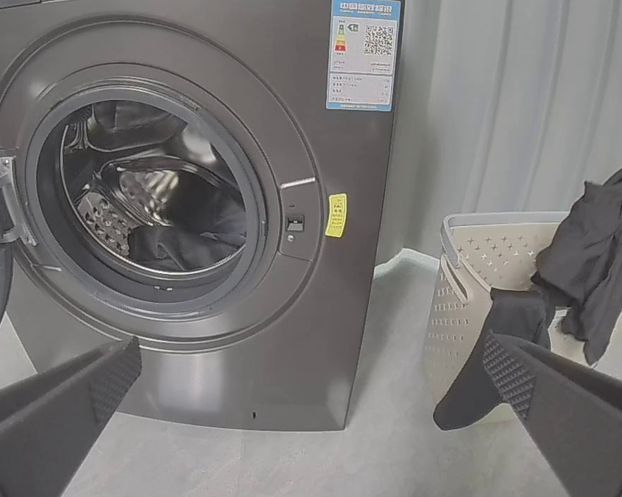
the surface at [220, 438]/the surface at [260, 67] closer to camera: the surface at [260, 67]
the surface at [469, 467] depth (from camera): 63.0 cm
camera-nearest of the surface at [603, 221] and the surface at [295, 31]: the surface at [295, 31]
